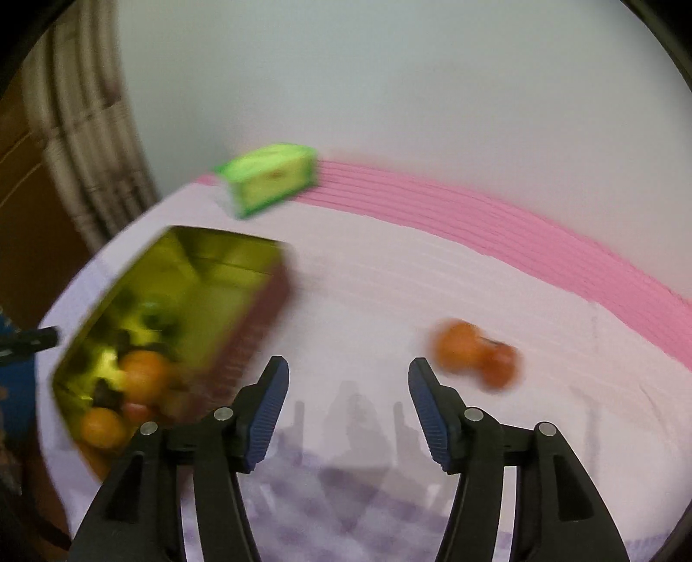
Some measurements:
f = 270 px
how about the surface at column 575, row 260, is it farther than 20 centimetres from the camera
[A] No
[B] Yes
B
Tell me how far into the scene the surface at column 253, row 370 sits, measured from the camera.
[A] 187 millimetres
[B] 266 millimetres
A
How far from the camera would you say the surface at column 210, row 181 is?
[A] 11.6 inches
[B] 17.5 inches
B
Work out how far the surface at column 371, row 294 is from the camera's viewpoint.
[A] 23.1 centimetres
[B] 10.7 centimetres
A
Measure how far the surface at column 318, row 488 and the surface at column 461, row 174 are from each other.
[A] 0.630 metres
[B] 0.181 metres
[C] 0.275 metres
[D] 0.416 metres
D
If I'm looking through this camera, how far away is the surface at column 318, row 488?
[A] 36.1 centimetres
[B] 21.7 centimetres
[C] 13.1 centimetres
C
